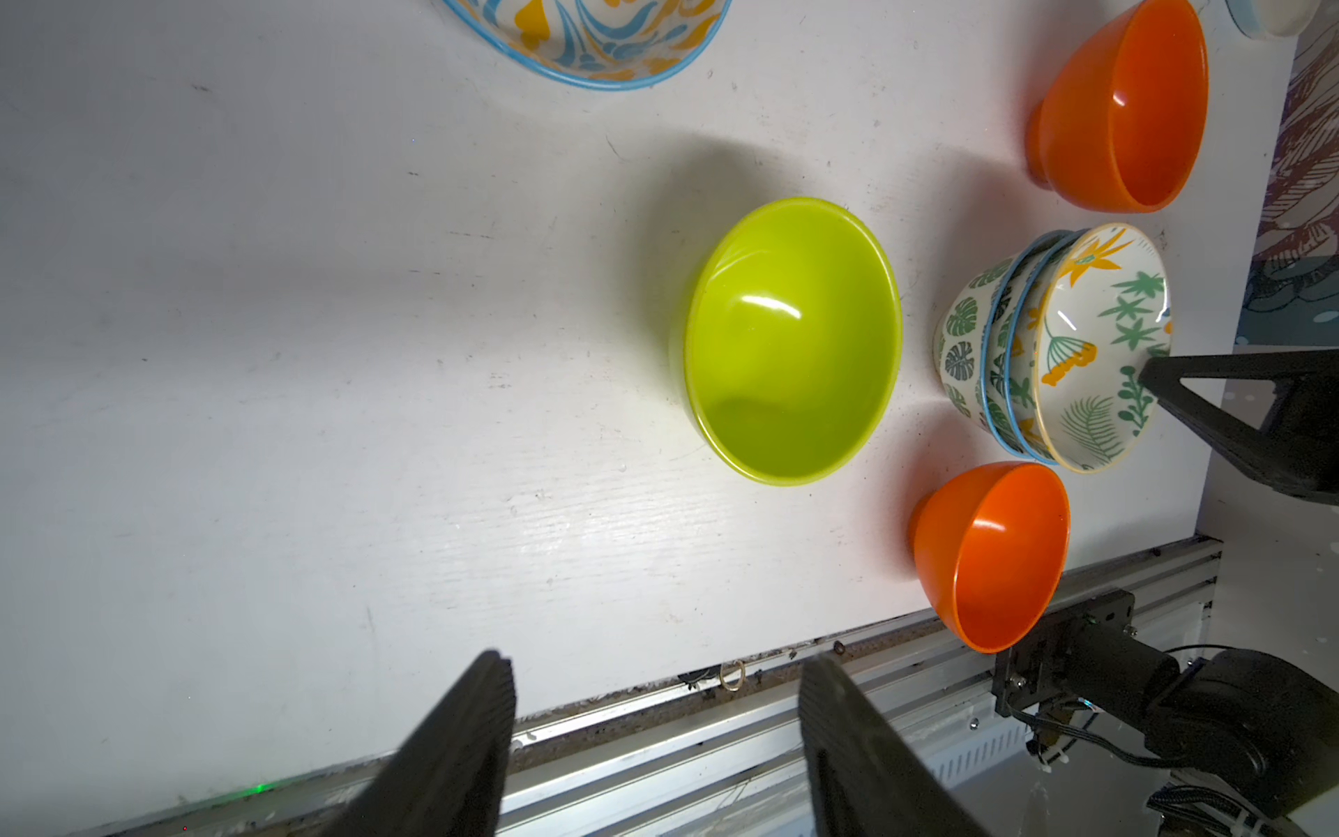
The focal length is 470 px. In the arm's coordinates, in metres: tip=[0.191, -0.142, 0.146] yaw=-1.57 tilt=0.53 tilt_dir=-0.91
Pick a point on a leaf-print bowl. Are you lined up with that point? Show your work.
Leaf-print bowl: at (1099, 323)
Where the gripper would land: (536, 483)
Gap right in the image: about 0.316 m
Gap up in the image: about 0.069 m
Image right, in the arm's axes = (cos(yaw), sin(yaw)) = (cos(-1.57), sin(-1.57)) = (0.001, -1.000)
Image up, in the arm's axes = (-sin(yaw), cos(yaw)) = (1.000, 0.001)
Move = gap right * image right + gap up * image up = 0.316 * (0.001, -1.000) + 0.069 * (1.000, 0.001) = (0.069, -0.316) m
New position = tip + move = (0.191, -0.142) + (0.069, -0.316) = (0.260, -0.458) m
Distance to move = sqrt(0.069^2 + (-0.316)^2) = 0.323 m
Lined up (within 0.02 m)? 0.323 >= 0.02, so no
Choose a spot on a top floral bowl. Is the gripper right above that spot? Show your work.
Top floral bowl: at (602, 44)
Where the gripper would land: (536, 483)
Gap right in the image: about 0.030 m
Gap up in the image: about 0.172 m
Image right, in the arm's axes = (cos(yaw), sin(yaw)) = (cos(-1.57), sin(-1.57)) = (0.001, -1.000)
Image up, in the arm's axes = (-sin(yaw), cos(yaw)) = (1.000, 0.001)
Move = gap right * image right + gap up * image up = 0.030 * (0.001, -1.000) + 0.172 * (1.000, 0.001) = (0.172, -0.030) m
New position = tip + move = (0.191, -0.142) + (0.172, -0.030) = (0.363, -0.172) m
Distance to move = sqrt(0.172^2 + (-0.030)^2) = 0.175 m
Lined up (within 0.02 m)? 0.175 >= 0.02, so no
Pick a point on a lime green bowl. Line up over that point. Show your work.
Lime green bowl: at (792, 338)
Where the gripper would land: (536, 483)
Gap right in the image: about 0.127 m
Gap up in the image: about 0.061 m
Image right, in the arm's axes = (cos(yaw), sin(yaw)) = (cos(-1.57), sin(-1.57)) = (0.001, -1.000)
Image up, in the arm's axes = (-sin(yaw), cos(yaw)) = (1.000, 0.001)
Move = gap right * image right + gap up * image up = 0.127 * (0.001, -1.000) + 0.061 * (1.000, 0.001) = (0.061, -0.127) m
New position = tip + move = (0.191, -0.142) + (0.061, -0.127) = (0.252, -0.269) m
Distance to move = sqrt(0.061^2 + (-0.127)^2) = 0.141 m
Lined up before moving (within 0.02 m)? 0.141 >= 0.02, so no
